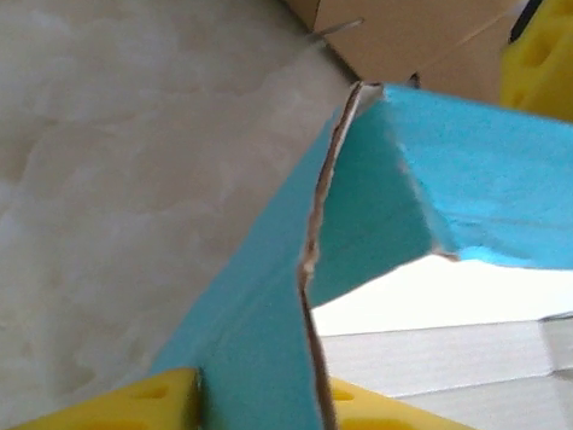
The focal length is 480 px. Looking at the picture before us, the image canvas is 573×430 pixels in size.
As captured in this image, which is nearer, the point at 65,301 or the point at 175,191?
the point at 65,301

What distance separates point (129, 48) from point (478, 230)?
189 mm

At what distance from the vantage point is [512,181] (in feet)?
0.249

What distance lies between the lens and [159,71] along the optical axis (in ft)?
0.701

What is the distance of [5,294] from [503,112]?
150 mm

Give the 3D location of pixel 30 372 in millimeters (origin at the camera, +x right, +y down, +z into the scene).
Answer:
(-81, 50, 142)

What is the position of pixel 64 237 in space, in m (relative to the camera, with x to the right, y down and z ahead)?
(-0.080, 0.008, 0.164)

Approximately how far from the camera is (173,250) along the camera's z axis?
0.594 ft

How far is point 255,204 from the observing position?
20.8 cm

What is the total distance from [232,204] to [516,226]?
0.141 meters

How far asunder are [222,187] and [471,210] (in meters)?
0.145

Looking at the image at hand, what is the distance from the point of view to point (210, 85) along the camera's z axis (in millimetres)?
224

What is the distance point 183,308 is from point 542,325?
17.2 cm

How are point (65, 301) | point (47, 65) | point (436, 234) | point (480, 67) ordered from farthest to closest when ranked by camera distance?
point (480, 67) > point (47, 65) > point (65, 301) > point (436, 234)

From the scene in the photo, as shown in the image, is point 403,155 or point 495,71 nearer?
point 403,155

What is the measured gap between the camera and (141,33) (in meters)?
0.218

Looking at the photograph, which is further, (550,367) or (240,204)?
(550,367)

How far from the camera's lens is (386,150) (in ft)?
0.227

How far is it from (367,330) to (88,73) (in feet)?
0.523

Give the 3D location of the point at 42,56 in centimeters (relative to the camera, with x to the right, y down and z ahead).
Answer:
(-10.2, -6.6, 18.9)

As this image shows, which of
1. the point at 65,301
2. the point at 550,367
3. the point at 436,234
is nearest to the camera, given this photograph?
the point at 436,234

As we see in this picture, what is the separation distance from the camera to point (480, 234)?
2.69 inches

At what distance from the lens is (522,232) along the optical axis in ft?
0.242
